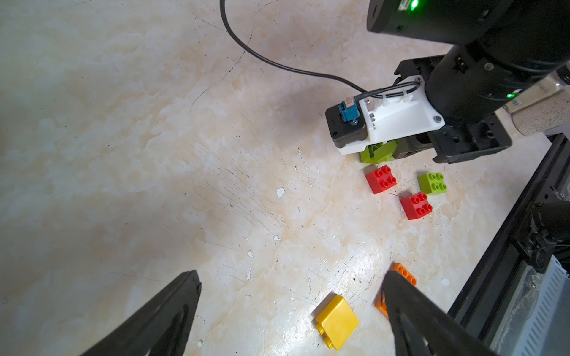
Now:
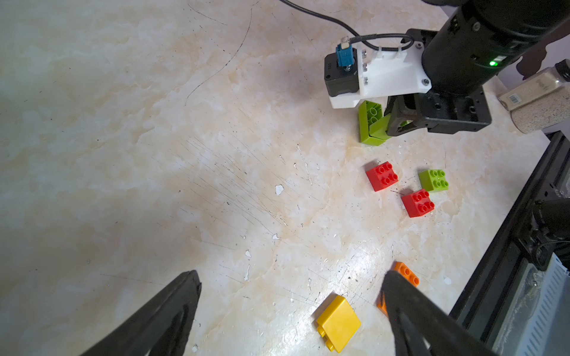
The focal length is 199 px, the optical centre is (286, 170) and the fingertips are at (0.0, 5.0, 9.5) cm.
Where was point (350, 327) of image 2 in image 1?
[349, 326]
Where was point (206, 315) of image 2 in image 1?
[211, 312]
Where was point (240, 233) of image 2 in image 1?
[243, 234]
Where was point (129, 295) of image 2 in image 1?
[138, 292]
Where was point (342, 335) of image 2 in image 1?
[340, 333]
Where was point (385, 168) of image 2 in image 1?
[384, 171]
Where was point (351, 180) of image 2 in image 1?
[350, 183]
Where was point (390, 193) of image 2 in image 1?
[389, 196]
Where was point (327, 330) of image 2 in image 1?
[326, 328]
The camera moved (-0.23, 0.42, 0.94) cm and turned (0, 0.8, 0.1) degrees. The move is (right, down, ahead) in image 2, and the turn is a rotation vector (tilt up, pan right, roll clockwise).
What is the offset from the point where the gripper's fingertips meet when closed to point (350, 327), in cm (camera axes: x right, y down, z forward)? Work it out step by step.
Same point in image 1: (349, 326)
Lens distortion: small
Corrected for the turn = (349, 326) rotated by (0, -0.8, -0.1) degrees = (346, 325)
Parallax in x = 346 − 350 = -4 px, too small to triangulate
Depth ≈ 21.9 cm
Right of the camera ≈ 7.0 cm
Down from the camera ≈ 16.2 cm
Offset = (right, down, depth) − fingertips = (7.0, 16.2, 21.9) − (0.0, 5.0, 9.5) = (7.0, 11.2, 12.4) cm
Would the fingertips close on that exact spot? no
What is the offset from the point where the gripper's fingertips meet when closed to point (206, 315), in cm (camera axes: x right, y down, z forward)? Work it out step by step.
Same point in image 1: (211, 312)
Lens distortion: small
Corrected for the turn = (211, 312) rotated by (0, -0.8, -0.1) degrees = (208, 313)
Parallax in x = 208 − 206 = 2 px, too small to triangulate
Depth ≈ 19.8 cm
Right of the camera ≈ -8.0 cm
Down from the camera ≈ 13.5 cm
Offset = (right, down, depth) − fingertips = (-8.0, 13.5, 19.8) − (0.0, 5.0, 9.5) = (-8.0, 8.5, 10.3) cm
Would the fingertips close on that exact spot? no
